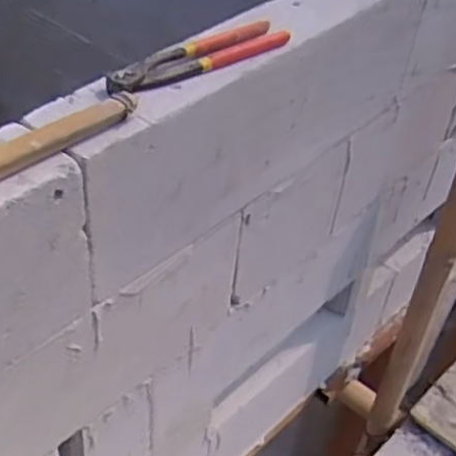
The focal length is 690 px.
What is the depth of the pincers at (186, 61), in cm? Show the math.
Opposite edges: (106, 90), (288, 31)
True size ≈ 19.8 cm
Size in the image = √((288 - 106)² + (90 - 31)²) = 191 px
Depth = focal length × true size / size in the image = 690 × 19.8 / 191 = 71.5 cm
